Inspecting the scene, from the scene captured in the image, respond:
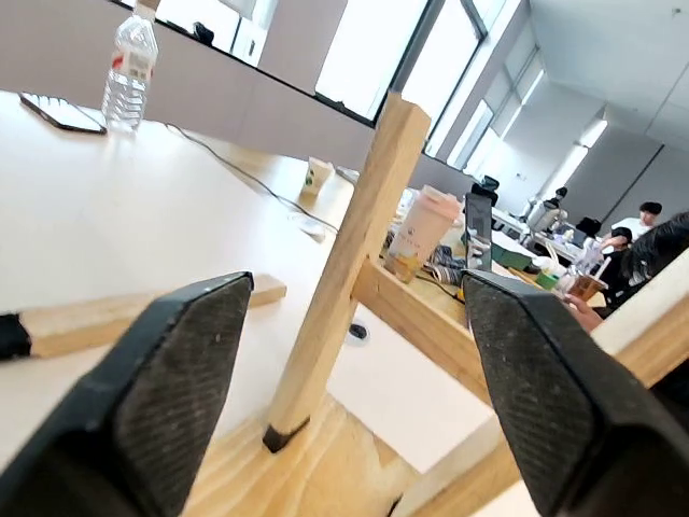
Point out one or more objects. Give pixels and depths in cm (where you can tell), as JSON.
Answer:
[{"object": "phone", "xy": [64, 110], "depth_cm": 59.1}, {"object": "cup", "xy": [424, 233], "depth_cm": 58.4}, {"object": "water bottle", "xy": [132, 58]}]

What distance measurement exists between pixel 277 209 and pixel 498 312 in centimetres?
66.8

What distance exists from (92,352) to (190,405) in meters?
0.238

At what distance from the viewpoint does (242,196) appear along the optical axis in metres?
0.667

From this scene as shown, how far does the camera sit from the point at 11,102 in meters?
0.546

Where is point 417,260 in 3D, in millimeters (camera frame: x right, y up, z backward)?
(123, 19, -607)

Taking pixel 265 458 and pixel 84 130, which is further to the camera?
pixel 84 130

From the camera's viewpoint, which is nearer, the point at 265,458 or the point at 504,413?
the point at 504,413

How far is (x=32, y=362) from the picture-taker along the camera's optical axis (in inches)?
8.52

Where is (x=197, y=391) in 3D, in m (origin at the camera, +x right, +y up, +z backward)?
(-0.033, -0.026, -0.071)

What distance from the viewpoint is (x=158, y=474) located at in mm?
60

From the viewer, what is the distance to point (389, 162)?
16.2 cm

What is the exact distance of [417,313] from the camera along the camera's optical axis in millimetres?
183

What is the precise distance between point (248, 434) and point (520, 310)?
208mm

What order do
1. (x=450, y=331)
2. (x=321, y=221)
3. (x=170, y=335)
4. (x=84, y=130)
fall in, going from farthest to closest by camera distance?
(x=321, y=221) → (x=84, y=130) → (x=450, y=331) → (x=170, y=335)

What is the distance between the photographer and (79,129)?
1.849 ft

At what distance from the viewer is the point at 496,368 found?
0.079 meters

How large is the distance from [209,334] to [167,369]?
0.050 ft
